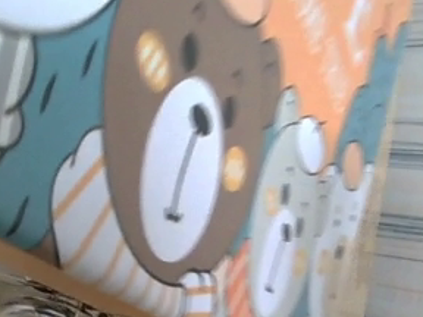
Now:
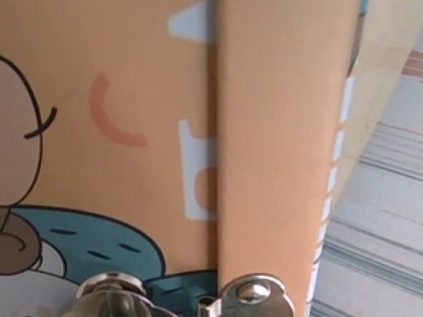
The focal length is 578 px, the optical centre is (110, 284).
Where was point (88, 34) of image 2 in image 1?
out of view
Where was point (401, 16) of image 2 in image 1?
out of view
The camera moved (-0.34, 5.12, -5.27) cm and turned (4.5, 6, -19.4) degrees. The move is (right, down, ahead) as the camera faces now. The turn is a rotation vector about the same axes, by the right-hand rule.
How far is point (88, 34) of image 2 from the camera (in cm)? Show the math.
In image 1: out of view, so can't triangulate
Estimated depth ≈ 6.5 cm
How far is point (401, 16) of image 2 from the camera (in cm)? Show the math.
In image 1: out of view, so can't triangulate
Estimated depth ≈ 51.5 cm
